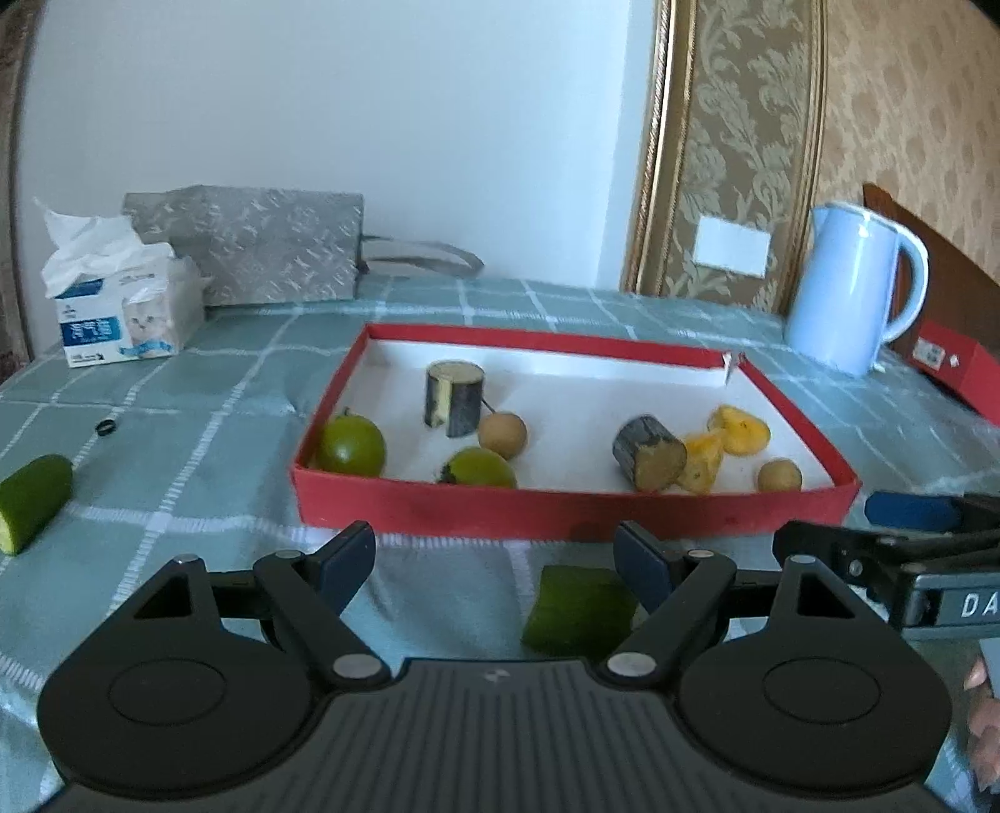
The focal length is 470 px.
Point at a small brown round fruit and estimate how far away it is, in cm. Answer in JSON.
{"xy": [501, 430], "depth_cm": 25.4}
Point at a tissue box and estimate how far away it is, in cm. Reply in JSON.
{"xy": [144, 311], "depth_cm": 30.8}
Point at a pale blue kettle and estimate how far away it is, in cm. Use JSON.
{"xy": [838, 317], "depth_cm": 51.1}
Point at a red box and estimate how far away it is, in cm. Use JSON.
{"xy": [331, 501], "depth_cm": 19.3}
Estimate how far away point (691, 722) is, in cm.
4.4
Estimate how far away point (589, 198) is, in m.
0.764
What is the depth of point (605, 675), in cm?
5.8
